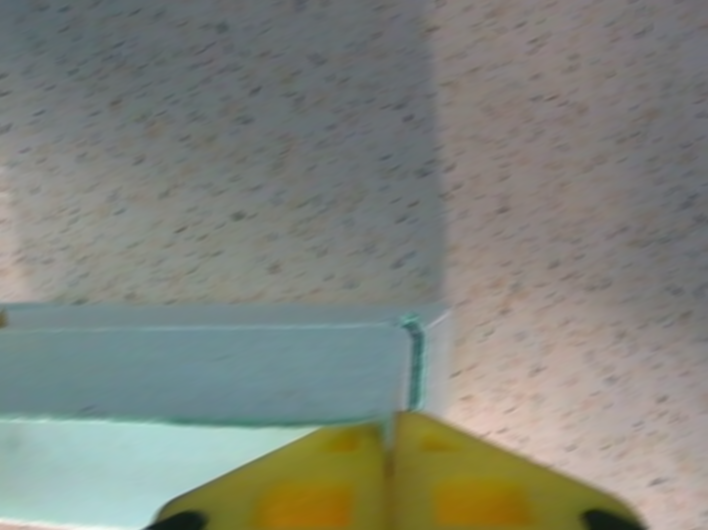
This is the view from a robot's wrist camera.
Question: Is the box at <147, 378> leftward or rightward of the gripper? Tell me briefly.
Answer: Left, as far as I can tell.

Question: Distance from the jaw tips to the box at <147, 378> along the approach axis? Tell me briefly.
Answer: Approx. 1.4 cm.

